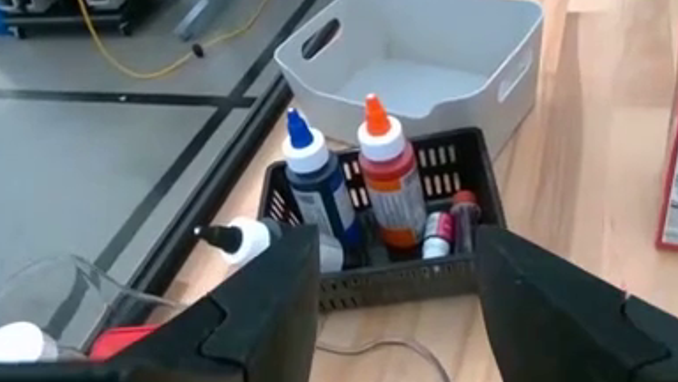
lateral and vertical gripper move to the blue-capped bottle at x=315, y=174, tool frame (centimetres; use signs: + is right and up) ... [-3.2, -7.8]
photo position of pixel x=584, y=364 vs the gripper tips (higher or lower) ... lower
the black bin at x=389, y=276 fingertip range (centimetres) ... 24.0
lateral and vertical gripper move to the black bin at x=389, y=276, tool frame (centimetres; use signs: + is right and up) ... [1.3, -13.0]
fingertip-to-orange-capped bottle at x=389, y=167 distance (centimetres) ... 24.0
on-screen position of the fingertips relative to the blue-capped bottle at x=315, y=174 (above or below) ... below
